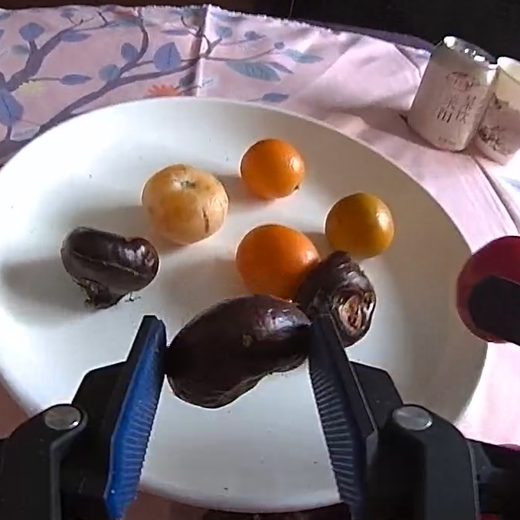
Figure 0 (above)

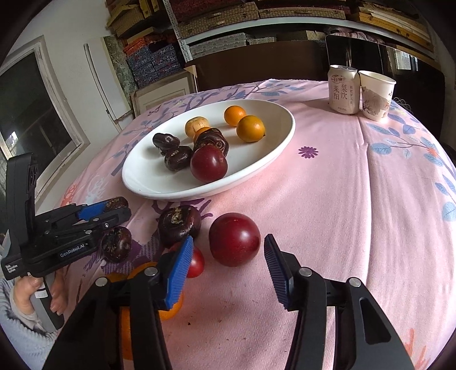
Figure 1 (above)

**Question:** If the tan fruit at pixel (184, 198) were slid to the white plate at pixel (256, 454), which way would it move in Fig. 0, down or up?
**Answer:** down

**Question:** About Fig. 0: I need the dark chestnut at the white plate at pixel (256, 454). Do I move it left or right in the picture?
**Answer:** right

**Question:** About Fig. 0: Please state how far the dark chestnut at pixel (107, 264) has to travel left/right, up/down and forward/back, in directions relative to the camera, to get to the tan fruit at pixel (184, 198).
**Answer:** right 2.7 centimeters, up 2.8 centimeters and forward 3.9 centimeters

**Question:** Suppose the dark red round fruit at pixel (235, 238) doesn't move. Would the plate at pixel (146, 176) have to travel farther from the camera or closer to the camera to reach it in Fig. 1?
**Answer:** closer

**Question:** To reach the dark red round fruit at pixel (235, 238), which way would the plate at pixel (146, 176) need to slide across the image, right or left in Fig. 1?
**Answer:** right

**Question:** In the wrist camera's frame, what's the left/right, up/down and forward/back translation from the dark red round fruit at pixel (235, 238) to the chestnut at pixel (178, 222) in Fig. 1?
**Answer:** left 5.0 centimeters, up 0.4 centimeters and forward 3.7 centimeters

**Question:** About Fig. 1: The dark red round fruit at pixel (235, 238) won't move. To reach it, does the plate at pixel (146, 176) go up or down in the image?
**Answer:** down

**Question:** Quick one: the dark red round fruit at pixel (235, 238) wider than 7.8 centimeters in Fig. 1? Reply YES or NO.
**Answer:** NO

